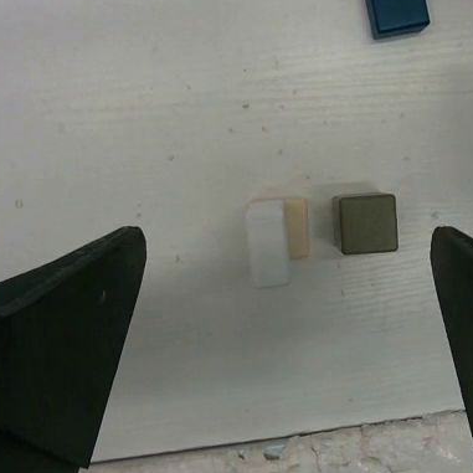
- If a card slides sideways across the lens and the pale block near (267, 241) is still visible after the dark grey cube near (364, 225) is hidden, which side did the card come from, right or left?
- right
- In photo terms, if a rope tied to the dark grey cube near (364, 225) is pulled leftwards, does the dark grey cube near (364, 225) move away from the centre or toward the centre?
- toward the centre
